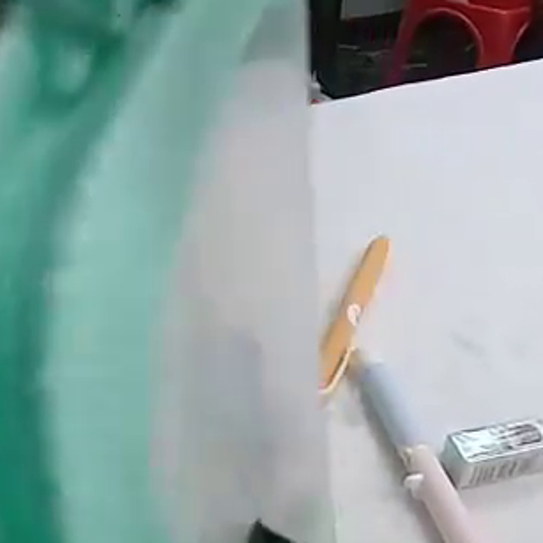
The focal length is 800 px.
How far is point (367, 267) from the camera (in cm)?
39.6
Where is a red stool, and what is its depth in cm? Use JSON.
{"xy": [490, 0], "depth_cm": 176.9}
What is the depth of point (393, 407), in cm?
32.8
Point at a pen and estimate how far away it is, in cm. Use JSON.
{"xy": [420, 471], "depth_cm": 30.4}
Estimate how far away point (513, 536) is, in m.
0.292
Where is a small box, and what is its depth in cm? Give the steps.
Pixel: (520, 448)
Opposite edges: (514, 420), (525, 473)
Span in pixels = sqrt((525 - 514)^2 + (473 - 420)^2) = 54 px
Physical span ≈ 2.0 cm
Depth = focal length * physical span / span in pixels = 800 * 2.0 / 54 = 29.6 cm
